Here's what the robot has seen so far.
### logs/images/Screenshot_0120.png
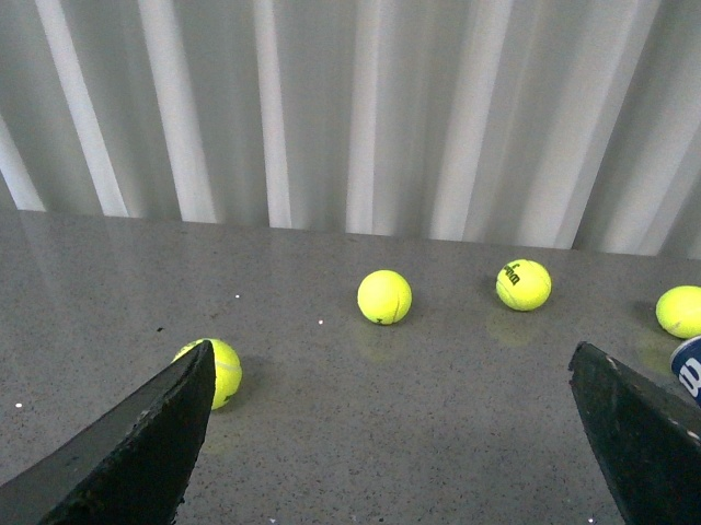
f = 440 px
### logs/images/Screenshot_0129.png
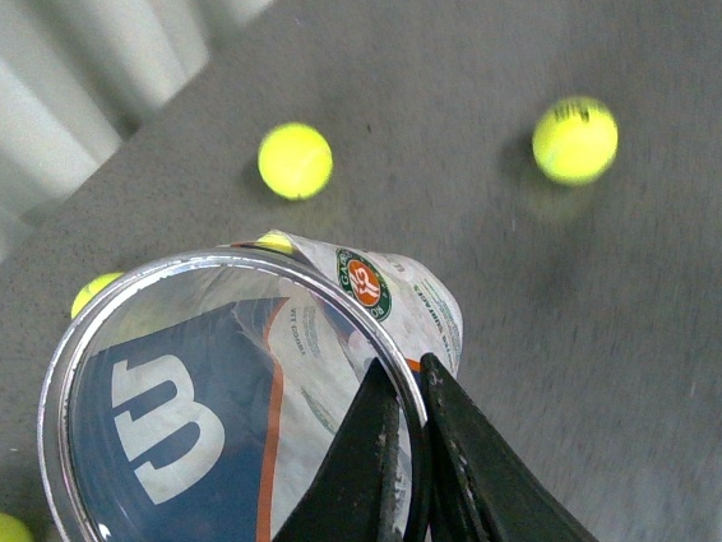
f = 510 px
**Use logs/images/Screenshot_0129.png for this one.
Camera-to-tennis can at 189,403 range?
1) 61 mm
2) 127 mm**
2

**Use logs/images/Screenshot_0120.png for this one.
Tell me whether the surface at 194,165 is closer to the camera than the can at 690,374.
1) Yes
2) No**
2

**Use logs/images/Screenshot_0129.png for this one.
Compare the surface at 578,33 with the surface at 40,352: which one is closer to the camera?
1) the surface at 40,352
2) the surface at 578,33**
1

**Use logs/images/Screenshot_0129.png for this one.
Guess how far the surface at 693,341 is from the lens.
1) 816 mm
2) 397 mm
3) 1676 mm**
2

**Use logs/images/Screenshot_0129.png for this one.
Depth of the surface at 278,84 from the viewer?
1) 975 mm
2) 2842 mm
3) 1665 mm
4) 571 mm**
4

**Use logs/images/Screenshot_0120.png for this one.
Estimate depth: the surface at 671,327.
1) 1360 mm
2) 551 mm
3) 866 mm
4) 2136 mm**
2

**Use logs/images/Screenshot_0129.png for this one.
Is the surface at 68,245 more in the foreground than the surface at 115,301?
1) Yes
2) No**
2

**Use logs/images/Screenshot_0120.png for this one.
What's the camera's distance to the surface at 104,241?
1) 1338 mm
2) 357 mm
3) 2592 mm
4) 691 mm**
4

